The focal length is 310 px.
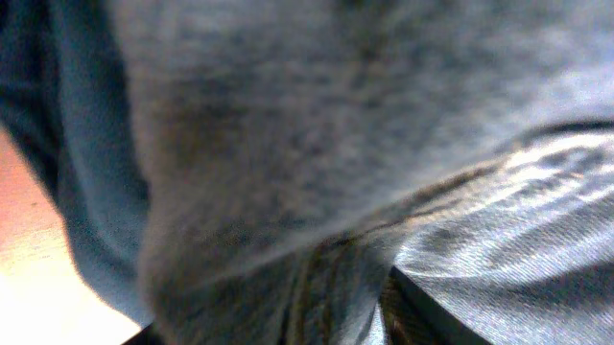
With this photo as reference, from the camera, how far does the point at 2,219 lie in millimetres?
160

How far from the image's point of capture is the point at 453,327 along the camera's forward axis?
5.9 cm

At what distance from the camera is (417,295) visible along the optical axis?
0.233 ft
